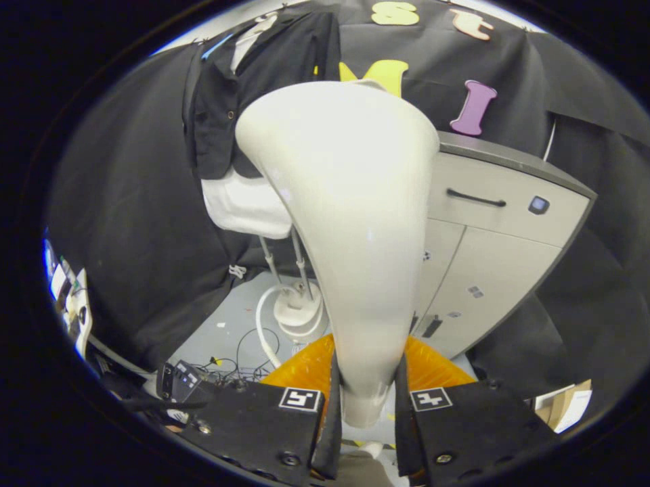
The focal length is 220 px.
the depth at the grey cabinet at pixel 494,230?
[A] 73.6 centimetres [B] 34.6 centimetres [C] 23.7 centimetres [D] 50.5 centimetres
B
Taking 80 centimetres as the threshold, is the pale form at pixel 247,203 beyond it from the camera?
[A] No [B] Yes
A
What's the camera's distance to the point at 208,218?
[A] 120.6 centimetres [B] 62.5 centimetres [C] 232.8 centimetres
A
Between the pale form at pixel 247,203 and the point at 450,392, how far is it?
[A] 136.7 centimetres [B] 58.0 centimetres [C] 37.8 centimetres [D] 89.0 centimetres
B
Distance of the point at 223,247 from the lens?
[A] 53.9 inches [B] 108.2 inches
A
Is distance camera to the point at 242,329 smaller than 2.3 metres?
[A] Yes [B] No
A
